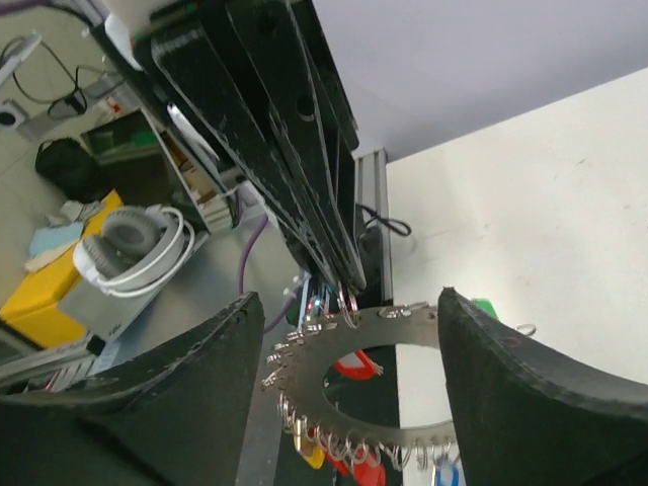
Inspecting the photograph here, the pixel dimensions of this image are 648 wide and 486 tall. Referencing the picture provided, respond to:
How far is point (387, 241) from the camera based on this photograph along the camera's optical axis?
57.6 centimetres

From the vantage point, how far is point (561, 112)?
602mm

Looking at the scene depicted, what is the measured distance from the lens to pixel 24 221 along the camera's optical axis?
2632 millimetres

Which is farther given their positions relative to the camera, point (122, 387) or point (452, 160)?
point (452, 160)

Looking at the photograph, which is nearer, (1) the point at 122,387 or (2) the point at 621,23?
(1) the point at 122,387

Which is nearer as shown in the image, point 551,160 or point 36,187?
point 551,160

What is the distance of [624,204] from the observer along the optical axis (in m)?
0.439

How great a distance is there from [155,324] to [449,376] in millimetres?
656

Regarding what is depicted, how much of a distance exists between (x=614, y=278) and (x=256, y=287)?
45.3 centimetres

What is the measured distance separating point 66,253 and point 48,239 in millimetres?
240

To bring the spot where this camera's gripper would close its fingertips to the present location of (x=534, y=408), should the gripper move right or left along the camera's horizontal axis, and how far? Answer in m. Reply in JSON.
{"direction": "right", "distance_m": 0.025}

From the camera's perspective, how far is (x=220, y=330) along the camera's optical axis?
0.105m

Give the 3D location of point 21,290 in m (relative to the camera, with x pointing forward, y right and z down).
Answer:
(2.433, -1.609, 0.252)

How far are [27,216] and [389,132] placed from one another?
8.637 ft

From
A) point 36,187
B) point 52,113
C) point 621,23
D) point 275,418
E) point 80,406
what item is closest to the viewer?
point 80,406

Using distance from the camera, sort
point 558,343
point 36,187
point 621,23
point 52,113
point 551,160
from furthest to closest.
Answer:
1. point 36,187
2. point 52,113
3. point 621,23
4. point 551,160
5. point 558,343

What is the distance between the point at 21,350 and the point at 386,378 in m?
2.757

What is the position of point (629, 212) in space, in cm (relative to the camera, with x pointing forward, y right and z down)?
(42.9, 31.6, -3.2)

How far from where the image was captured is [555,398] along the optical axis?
0.061 metres

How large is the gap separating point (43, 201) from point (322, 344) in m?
3.095

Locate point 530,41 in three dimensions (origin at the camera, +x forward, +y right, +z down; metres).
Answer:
(0.645, 0.315, -0.309)

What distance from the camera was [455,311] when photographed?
0.402ft

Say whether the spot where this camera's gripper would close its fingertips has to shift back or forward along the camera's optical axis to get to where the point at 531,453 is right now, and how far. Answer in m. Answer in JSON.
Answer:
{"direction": "back", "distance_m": 0.079}

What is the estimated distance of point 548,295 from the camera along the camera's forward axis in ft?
1.337

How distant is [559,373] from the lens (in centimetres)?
7.5

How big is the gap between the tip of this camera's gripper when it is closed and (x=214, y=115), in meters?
0.088

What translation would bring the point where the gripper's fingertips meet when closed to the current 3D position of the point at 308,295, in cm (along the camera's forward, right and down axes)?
(43.4, -2.9, 5.0)
